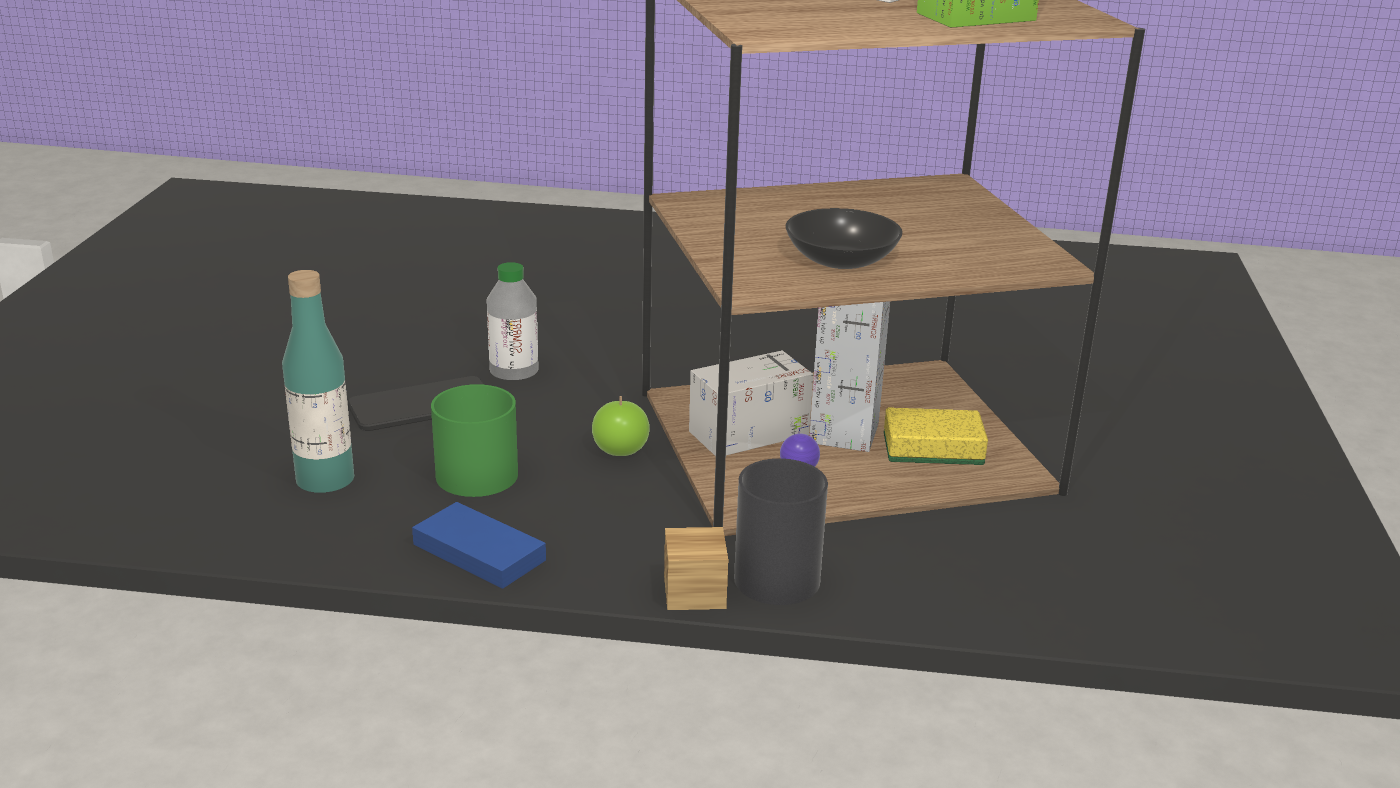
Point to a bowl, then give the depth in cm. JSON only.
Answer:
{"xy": [843, 235], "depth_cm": 148.4}

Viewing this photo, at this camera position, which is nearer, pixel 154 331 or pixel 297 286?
pixel 297 286

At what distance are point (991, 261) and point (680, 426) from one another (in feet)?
1.316

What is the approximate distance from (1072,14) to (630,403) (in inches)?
23.71

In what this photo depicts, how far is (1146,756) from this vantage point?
2474 mm

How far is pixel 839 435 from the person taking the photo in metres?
1.600

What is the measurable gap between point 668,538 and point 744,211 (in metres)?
0.402

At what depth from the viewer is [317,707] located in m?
2.529

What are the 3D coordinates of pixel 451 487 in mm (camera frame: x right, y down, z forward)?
(-258, 97, 1511)

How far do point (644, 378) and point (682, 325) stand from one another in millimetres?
208

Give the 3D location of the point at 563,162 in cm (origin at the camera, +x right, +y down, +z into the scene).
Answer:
(-45.8, -77.7, 488.0)

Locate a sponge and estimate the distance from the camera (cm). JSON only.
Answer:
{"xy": [935, 436], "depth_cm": 156.9}

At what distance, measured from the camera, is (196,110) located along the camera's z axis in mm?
5015

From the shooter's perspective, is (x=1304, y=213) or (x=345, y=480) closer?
(x=345, y=480)

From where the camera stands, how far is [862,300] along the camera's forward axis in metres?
1.374

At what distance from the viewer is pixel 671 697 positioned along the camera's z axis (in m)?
2.578

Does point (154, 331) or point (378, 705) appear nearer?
point (154, 331)

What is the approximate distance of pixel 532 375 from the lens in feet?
5.770

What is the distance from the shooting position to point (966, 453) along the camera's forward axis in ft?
5.167
